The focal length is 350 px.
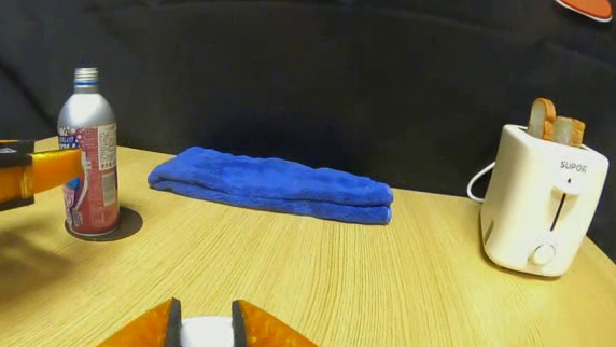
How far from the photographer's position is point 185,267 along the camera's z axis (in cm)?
31.2

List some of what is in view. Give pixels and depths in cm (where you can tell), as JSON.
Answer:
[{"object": "folded blue towel", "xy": [275, 185], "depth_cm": 50.7}, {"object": "bottle", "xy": [88, 154], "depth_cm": 28.6}, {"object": "white toaster", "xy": [542, 196]}]

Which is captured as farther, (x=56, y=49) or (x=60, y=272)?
(x=56, y=49)

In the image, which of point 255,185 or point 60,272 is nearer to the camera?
point 60,272

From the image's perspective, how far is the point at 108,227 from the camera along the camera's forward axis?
0.338 meters

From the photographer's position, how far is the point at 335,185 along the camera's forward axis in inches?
20.21

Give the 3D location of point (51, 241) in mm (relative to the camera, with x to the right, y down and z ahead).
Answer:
(-272, 92, 292)

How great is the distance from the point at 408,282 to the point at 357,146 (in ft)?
0.966

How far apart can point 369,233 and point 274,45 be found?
345 millimetres

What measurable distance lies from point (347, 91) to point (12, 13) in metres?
0.778

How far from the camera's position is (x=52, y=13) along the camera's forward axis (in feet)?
1.664

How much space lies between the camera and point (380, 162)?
579mm

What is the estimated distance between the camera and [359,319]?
0.275 meters

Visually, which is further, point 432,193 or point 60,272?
point 432,193

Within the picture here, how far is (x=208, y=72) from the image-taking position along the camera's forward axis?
54.2 cm

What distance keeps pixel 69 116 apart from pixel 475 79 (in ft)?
1.797

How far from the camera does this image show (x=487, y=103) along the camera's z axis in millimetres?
491

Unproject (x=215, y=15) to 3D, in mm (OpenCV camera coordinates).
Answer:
(-134, -292, 492)
